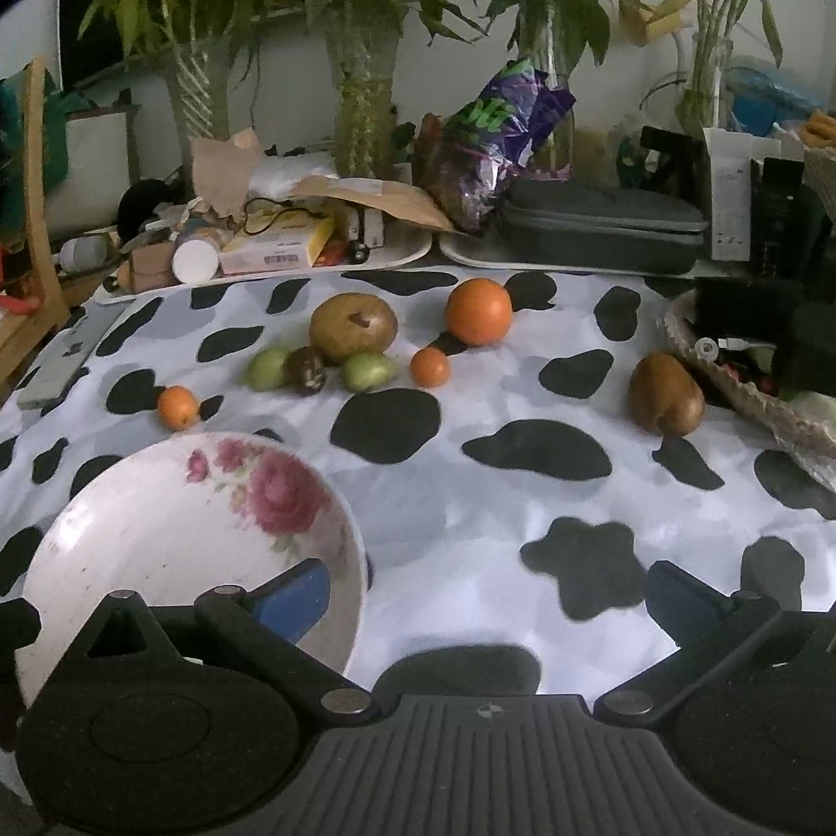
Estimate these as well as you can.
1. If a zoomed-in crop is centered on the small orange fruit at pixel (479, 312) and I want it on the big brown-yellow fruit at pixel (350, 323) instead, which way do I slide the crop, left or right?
Left
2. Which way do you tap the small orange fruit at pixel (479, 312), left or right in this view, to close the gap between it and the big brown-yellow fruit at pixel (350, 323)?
Left
